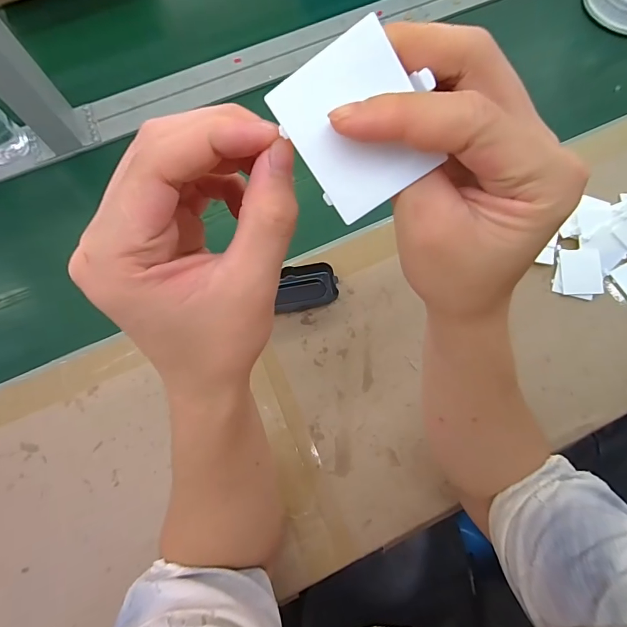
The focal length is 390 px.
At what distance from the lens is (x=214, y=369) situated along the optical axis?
183 millimetres

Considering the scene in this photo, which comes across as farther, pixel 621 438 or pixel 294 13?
pixel 294 13

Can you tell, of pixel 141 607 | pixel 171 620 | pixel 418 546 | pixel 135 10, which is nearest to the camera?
pixel 171 620

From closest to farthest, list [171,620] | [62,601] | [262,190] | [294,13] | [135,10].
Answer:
[262,190], [171,620], [62,601], [135,10], [294,13]

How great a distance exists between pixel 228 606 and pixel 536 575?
207 millimetres

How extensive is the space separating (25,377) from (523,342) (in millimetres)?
597

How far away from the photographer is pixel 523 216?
0.467ft

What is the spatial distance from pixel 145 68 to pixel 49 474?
78.7 cm

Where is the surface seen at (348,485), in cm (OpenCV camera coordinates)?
(3.9, 18.3, 41.6)

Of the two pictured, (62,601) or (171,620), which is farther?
(62,601)

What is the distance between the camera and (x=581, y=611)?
0.754ft

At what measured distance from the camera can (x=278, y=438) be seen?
0.437 m

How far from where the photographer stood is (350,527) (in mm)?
401

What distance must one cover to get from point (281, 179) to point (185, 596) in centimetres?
28.2

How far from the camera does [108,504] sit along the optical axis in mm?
435

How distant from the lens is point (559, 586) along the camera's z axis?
24.4 cm

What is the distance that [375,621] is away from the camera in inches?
18.76

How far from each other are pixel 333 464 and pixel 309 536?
7.3cm

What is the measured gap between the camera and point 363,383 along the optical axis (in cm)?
45.0

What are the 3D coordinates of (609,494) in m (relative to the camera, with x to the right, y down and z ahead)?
(0.226, 0.138, 0.285)

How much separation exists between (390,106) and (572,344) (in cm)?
43.7

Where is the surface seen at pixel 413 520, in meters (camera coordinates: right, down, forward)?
(0.104, 0.213, 0.399)

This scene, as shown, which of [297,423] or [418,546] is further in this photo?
[418,546]
